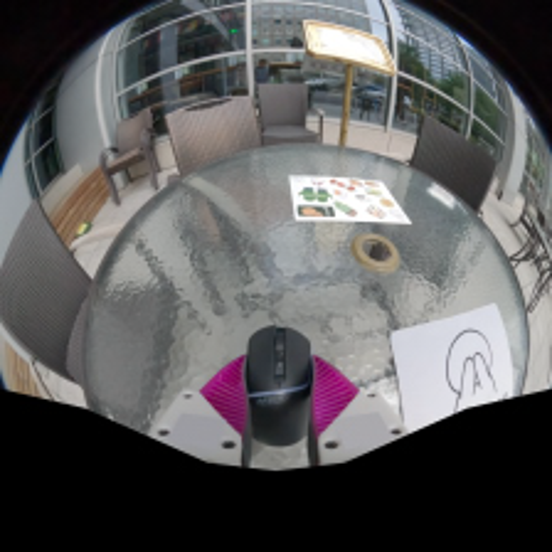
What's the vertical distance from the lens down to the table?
It's 21.5 cm up.
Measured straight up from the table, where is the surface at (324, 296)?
Its height is 0.0 cm.
